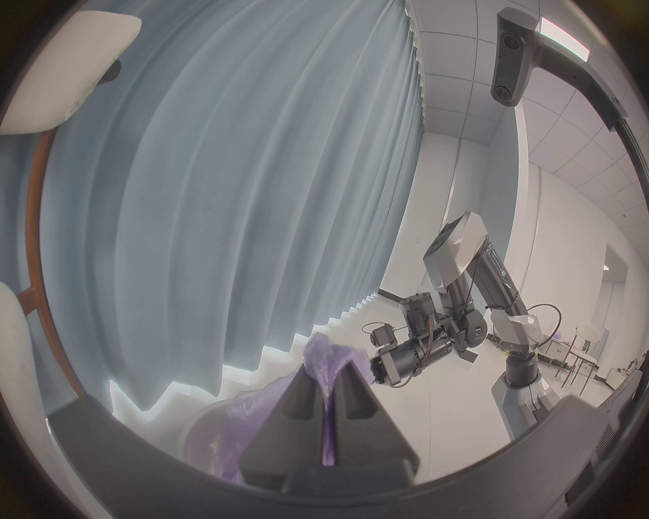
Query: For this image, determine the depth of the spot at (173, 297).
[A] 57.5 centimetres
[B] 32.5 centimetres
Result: [B] 32.5 centimetres
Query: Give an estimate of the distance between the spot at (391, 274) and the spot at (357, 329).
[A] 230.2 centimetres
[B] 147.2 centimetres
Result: [B] 147.2 centimetres
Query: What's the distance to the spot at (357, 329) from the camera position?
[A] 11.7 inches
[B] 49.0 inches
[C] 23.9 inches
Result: [B] 49.0 inches
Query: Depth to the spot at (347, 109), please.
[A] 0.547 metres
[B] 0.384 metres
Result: [A] 0.547 metres
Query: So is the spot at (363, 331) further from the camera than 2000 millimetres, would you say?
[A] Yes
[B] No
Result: [B] No
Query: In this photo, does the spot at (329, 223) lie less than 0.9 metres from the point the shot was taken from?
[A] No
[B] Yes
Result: [B] Yes
